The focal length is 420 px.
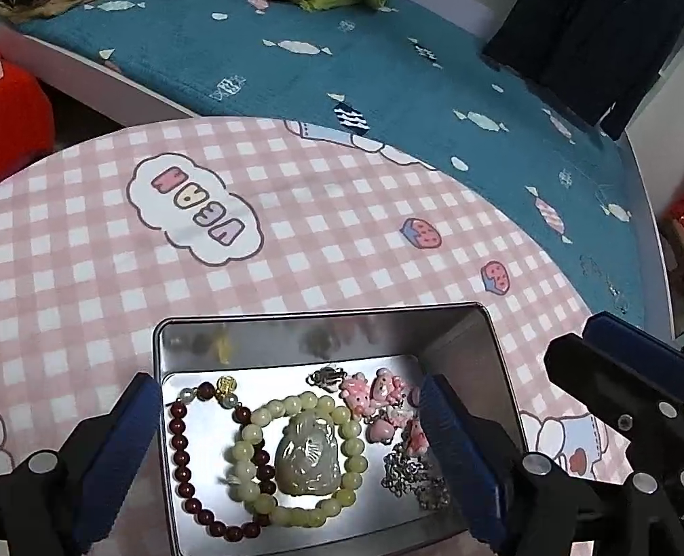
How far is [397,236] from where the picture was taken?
281 mm

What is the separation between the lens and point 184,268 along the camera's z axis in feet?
0.710

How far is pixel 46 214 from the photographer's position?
0.199 m

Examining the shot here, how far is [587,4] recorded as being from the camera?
3.020ft

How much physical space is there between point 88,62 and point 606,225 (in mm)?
1323

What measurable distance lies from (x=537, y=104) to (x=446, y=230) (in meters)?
1.221

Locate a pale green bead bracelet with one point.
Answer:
[253, 449]

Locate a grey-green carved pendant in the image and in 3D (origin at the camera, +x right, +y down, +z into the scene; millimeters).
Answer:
(307,453), at (-15, 82, 183)

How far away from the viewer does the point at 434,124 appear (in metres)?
0.897

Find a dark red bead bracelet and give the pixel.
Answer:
(182, 463)

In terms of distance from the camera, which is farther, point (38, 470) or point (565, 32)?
point (565, 32)

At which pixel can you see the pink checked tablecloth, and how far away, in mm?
(70,267), 191 mm

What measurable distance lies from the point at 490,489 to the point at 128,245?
21.2cm

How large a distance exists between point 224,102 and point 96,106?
0.362 metres

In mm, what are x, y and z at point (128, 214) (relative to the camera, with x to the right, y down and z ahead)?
(-124, -37, 220)

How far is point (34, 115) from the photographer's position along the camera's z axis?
779mm

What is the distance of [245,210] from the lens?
25.0cm

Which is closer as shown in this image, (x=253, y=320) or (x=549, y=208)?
(x=253, y=320)

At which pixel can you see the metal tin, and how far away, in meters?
[482, 349], 0.185 meters

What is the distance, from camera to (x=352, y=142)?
31.5 centimetres

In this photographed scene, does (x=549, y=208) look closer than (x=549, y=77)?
Yes

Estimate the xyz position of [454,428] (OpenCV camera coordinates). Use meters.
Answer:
(0.028, 0.036, 0.095)
